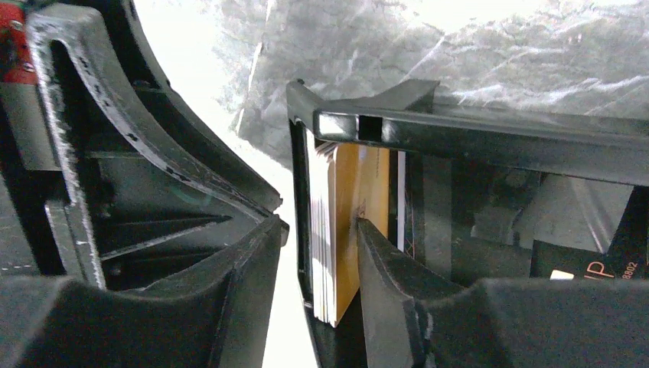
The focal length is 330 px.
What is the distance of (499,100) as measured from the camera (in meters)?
0.143

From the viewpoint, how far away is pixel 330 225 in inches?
5.40

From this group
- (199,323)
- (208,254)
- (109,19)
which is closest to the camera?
(199,323)

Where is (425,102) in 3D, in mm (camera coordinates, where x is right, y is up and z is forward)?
(38, 32, 133)

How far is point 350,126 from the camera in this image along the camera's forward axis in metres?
0.090

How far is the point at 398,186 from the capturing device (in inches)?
6.76

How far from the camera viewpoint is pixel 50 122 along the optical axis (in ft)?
0.309

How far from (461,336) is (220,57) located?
0.655ft

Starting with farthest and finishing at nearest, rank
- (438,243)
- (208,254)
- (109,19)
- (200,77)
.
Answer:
(200,77), (438,243), (208,254), (109,19)

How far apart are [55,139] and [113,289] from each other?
65mm

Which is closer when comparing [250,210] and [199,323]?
[199,323]

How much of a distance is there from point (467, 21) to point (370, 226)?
0.094 m

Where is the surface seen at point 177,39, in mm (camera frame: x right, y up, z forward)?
(-95, 89, 206)

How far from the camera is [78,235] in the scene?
0.350ft

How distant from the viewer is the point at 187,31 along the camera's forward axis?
200 mm

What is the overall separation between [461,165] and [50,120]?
0.494 ft

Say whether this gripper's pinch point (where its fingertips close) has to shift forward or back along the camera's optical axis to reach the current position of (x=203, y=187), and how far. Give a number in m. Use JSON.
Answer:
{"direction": "back", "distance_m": 0.026}

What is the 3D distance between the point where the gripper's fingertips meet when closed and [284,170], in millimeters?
68

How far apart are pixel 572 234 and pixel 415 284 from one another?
0.111 meters

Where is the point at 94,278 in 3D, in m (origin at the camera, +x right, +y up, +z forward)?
(-0.084, -0.034, 0.117)

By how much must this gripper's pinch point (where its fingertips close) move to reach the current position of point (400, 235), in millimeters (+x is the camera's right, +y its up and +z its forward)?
(44, -10, 32)

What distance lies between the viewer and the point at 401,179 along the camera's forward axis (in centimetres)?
16.9

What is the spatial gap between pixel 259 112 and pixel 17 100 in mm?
120

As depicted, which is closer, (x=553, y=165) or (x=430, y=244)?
(x=553, y=165)

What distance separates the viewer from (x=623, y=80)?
0.403 ft

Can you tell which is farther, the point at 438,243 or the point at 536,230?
the point at 438,243

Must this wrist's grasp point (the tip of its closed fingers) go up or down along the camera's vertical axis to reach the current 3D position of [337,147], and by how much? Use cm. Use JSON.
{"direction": "up", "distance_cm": 3.2}
